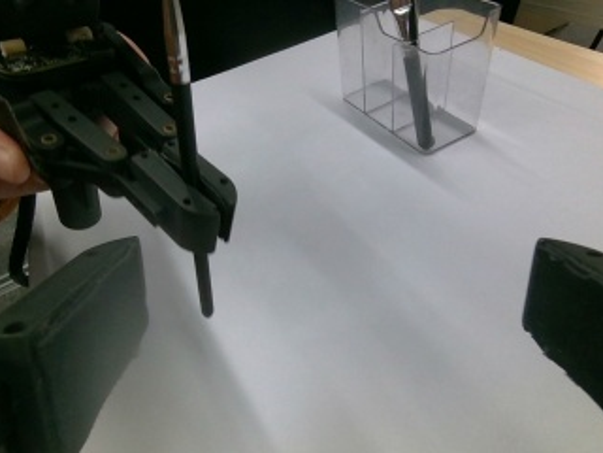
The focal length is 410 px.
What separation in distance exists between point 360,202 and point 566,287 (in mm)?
230

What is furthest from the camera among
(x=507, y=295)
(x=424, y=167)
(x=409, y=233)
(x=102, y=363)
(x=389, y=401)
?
(x=424, y=167)

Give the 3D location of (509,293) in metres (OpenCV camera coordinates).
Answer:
(0.120, 0.039, 0.237)

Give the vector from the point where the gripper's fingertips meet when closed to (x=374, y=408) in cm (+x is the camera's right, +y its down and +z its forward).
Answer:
(2.9, 8.4, 9.2)

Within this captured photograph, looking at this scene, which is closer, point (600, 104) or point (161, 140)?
point (161, 140)

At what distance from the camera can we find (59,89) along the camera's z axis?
0.168m

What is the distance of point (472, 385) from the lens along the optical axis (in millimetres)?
204

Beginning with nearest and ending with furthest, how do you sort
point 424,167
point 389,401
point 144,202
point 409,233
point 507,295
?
point 144,202 → point 389,401 → point 507,295 → point 409,233 → point 424,167

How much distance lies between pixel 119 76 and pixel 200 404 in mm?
168

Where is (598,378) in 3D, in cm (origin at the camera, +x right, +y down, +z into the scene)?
(5.4, 2.7, 7.4)

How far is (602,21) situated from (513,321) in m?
1.414

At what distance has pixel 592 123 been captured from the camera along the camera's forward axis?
1.081 feet

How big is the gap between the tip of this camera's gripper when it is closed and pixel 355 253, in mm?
164

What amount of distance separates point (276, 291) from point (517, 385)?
14.2cm

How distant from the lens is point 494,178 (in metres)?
0.304

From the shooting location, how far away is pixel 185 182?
144 millimetres

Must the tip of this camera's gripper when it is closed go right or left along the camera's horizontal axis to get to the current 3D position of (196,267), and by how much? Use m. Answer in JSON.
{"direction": "left", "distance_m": 0.049}

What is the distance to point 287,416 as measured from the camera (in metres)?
0.207

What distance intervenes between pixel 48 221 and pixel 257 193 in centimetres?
18.4

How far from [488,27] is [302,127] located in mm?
173

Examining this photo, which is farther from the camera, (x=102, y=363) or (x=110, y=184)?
(x=110, y=184)

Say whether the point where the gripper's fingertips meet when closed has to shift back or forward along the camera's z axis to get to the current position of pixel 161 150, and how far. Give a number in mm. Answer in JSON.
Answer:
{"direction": "forward", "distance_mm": 51}

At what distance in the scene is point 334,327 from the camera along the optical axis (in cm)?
23.9

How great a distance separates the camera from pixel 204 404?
217 mm

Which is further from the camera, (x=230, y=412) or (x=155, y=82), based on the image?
(x=230, y=412)

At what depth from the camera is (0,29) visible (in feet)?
0.494

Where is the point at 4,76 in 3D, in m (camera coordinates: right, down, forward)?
(-0.113, -0.057, 0.153)
